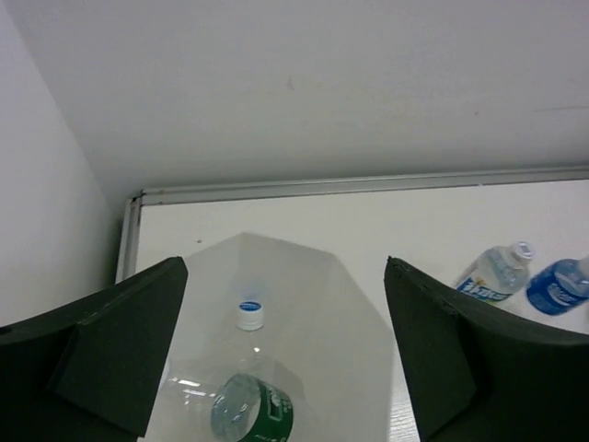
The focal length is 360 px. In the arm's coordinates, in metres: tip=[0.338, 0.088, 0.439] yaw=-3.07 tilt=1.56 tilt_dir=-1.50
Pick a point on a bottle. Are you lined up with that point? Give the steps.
Bottle: pixel (498, 273)
Spot straight below the gripper: (273, 438)
Gap right in the image ~ 0.301 m
Gap up in the image ~ 0.174 m
Image right, in the arm's axes = (cos(yaw), sin(yaw)) = (cos(-3.07), sin(-3.07)) = (-0.997, -0.072)
Image up, in the arm's axes = (-sin(yaw), cos(yaw)) = (0.072, -0.997)
Move = gap right * image right + gap up * image up = 0.301 * (-0.997, -0.072) + 0.174 * (0.072, -0.997) = (-0.288, -0.195) m
Goal = tip + move = (0.338, 0.088) + (-0.288, -0.195) = (0.050, -0.107) m
Length of the move = sqrt((-0.288)**2 + (-0.195)**2) = 0.348 m
Lined up (within 0.02 m)? 0.348 >= 0.02, so no
